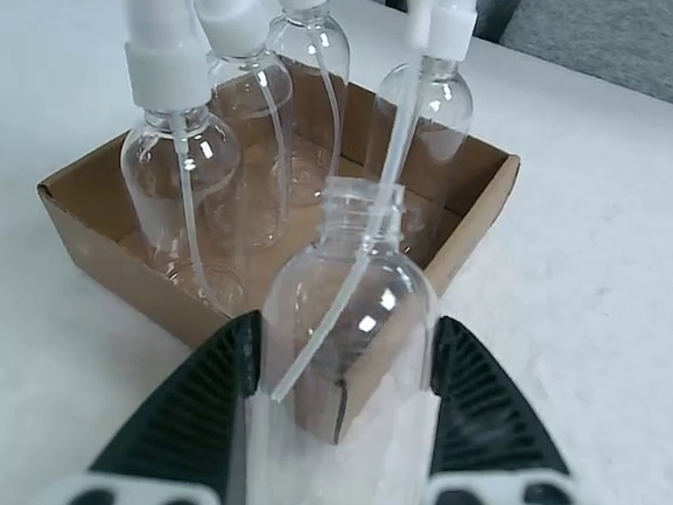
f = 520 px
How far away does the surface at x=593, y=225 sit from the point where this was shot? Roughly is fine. The surface at x=593, y=225 sits 30 centimeters from the camera.
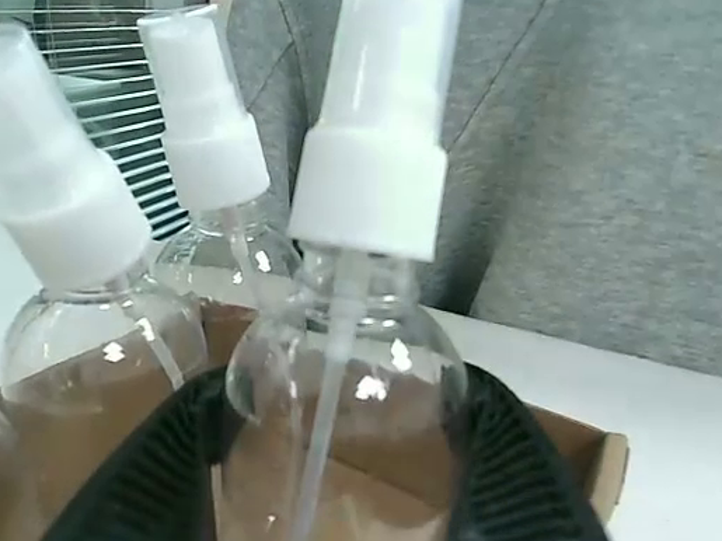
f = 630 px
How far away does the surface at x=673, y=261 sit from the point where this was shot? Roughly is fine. The surface at x=673, y=261 sits 27 centimeters from the camera.
